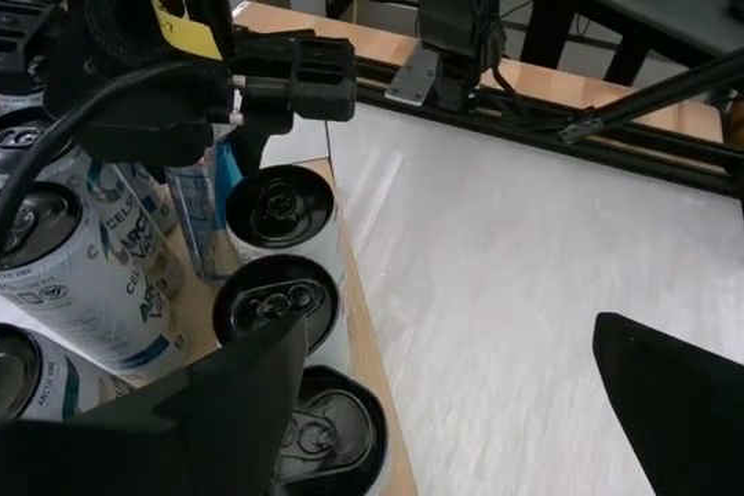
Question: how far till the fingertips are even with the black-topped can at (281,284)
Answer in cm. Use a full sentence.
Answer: Ignoring sideways offset, the black-topped can at (281,284) is ahead of the fingertips along the tool axis by 8.4 centimeters.

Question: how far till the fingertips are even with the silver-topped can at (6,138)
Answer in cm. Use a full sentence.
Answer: Ignoring sideways offset, the silver-topped can at (6,138) is ahead of the fingertips along the tool axis by 15.3 centimeters.

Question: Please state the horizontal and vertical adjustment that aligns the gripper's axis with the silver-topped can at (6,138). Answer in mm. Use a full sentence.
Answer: The sideways and vertical offset from the gripper's axis to the silver-topped can at (6,138) is 232 millimeters to the left and 31 millimeters up.

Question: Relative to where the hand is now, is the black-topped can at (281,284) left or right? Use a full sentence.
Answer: Measured against the claw, the black-topped can at (281,284) lies left.

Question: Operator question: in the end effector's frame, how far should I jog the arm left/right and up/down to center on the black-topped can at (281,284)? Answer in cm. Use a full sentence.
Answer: Aligning the claw with the black-topped can at (281,284) in the tool frame takes 6.6 centimeters to the left and 2.5 centimeters down.

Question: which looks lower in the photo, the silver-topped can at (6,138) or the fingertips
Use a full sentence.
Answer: The fingertips are lower in the photo.

